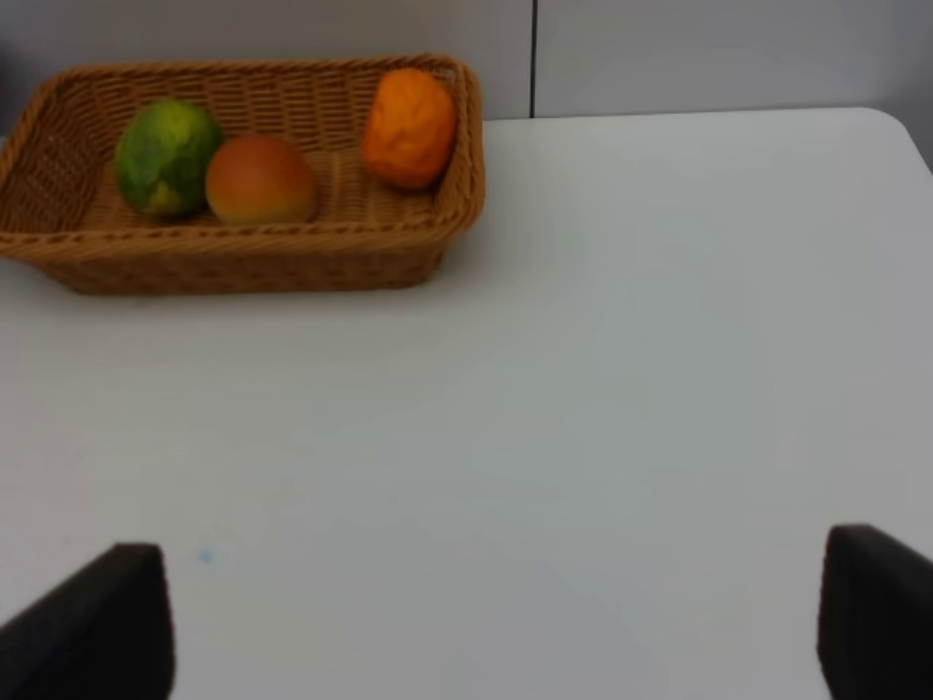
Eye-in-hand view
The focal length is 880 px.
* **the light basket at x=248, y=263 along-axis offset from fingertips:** 39.7 cm
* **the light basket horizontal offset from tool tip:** Left: 12.9 cm
